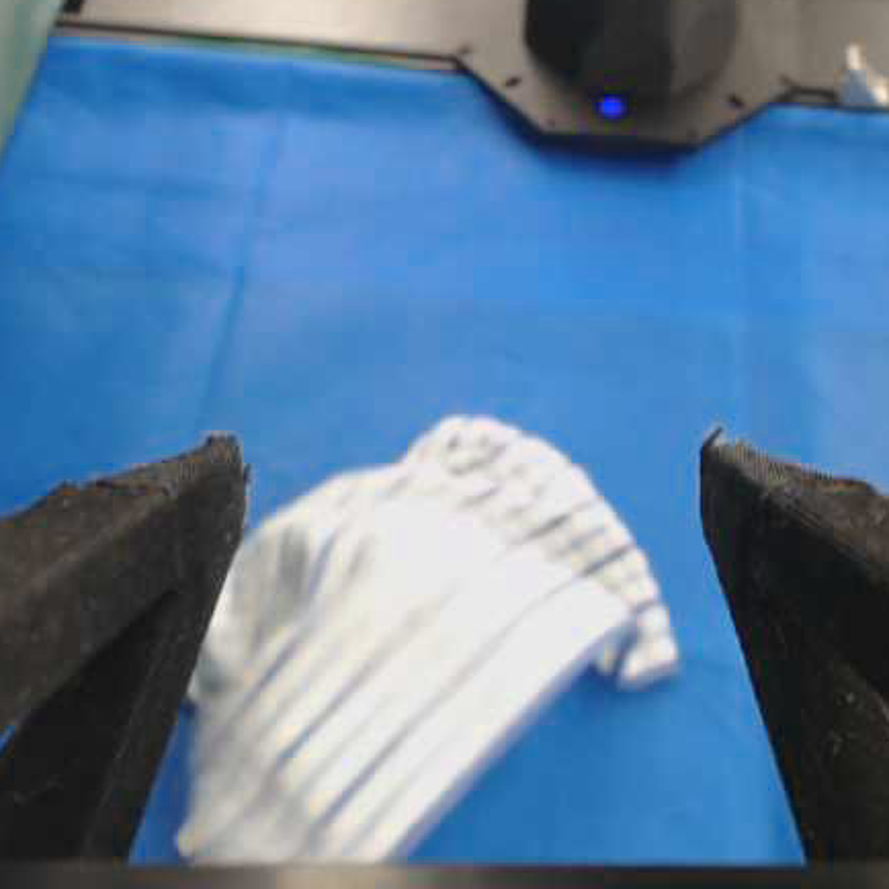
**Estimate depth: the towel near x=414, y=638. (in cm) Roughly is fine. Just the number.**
55

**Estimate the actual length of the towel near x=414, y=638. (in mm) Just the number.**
218

